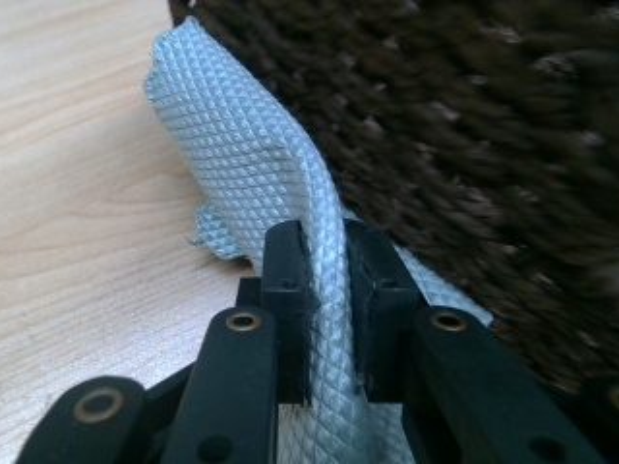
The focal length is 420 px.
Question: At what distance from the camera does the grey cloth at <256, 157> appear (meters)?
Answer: Roughly 0.105m.

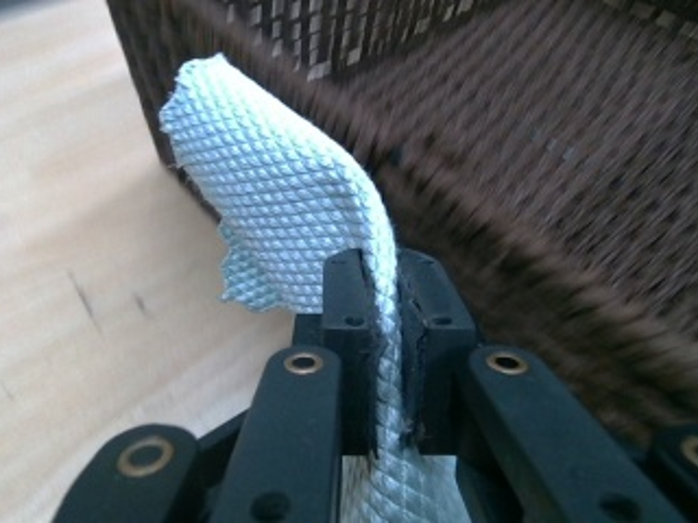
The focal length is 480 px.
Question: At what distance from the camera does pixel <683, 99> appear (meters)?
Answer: Roughly 0.329m.

